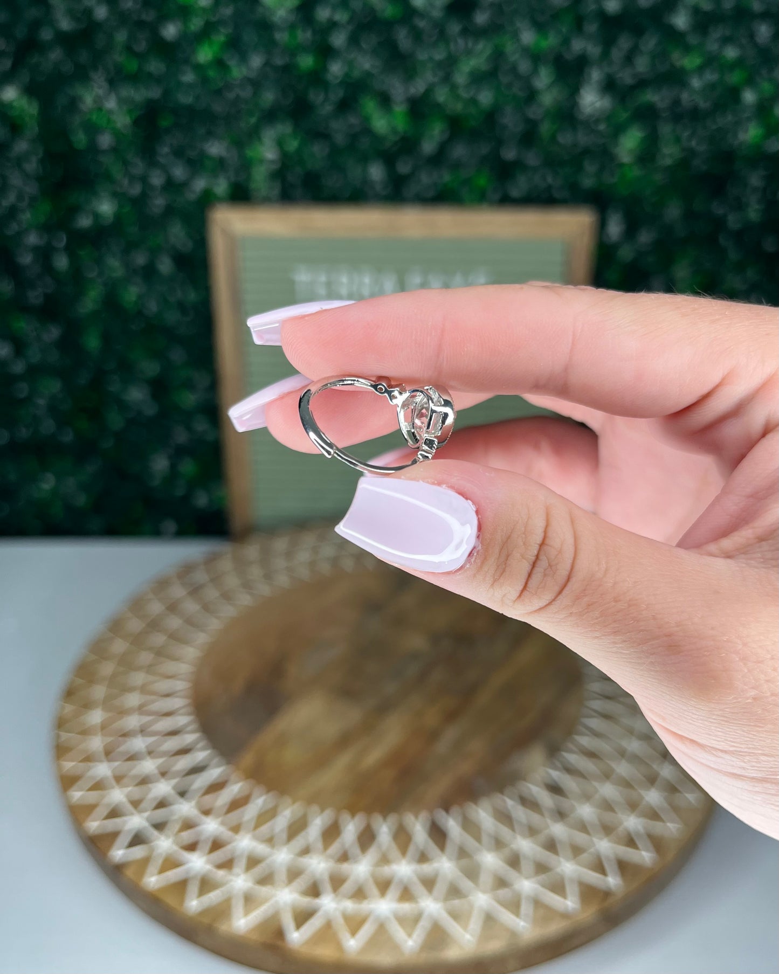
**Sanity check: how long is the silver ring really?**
2.4 centimetres.

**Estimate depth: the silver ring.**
19.9 centimetres.

